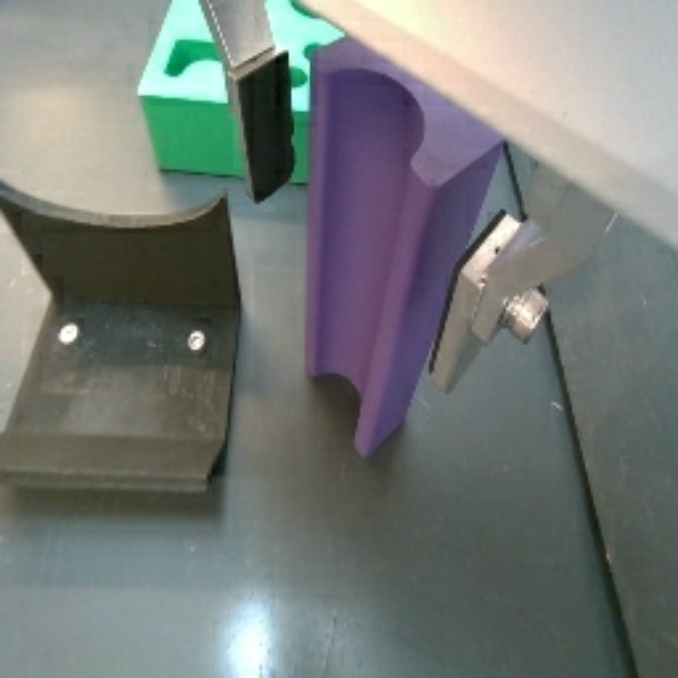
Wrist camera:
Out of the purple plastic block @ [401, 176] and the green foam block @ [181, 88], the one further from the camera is the green foam block.
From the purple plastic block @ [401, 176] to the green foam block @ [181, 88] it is 203 millimeters.
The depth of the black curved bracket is 250 millimeters.
